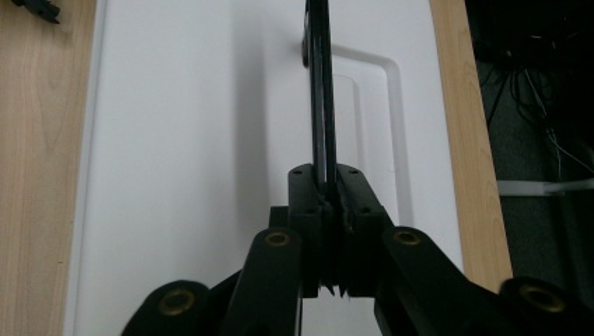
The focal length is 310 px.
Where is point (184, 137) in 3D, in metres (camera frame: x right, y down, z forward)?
(-0.096, -0.027, 0.261)

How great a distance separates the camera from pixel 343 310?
0.29 meters

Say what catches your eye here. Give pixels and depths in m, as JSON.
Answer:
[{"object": "white lid", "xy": [182, 140], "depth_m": 0.260}, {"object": "handle", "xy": [320, 84], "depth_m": 0.112}]

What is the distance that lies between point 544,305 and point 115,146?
0.27 metres

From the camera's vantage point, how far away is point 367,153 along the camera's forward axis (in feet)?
1.08

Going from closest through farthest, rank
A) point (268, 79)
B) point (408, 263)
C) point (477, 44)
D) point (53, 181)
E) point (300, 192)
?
point (408, 263)
point (300, 192)
point (53, 181)
point (268, 79)
point (477, 44)

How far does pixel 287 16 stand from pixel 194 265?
261 mm

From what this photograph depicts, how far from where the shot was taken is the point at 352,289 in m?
0.08

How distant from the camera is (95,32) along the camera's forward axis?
248mm

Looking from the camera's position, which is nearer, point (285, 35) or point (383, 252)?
point (383, 252)

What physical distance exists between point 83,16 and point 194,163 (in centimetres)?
14.8

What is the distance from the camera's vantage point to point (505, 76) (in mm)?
1427

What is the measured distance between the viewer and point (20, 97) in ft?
0.73

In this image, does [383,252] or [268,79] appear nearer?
[383,252]

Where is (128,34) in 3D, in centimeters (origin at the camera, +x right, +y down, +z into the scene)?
(-14.3, -11.5, 25.7)

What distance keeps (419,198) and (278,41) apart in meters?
0.23

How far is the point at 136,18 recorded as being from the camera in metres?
0.26

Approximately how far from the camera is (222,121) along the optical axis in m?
0.28
